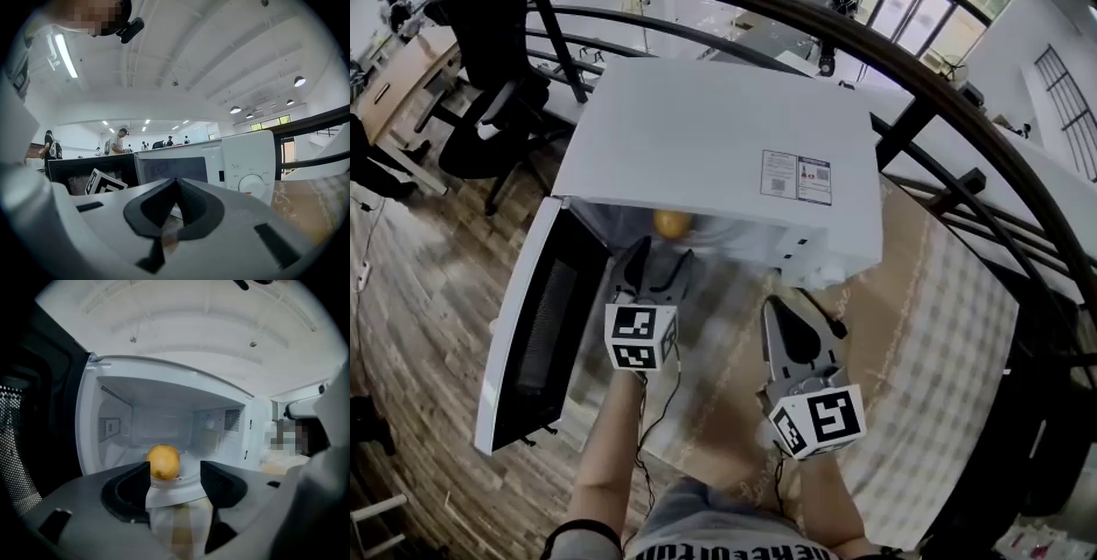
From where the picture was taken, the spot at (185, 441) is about 39.9 centimeters away.
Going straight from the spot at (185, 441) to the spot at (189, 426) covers 7.7 centimeters.
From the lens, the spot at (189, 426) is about 39.9 centimeters away.
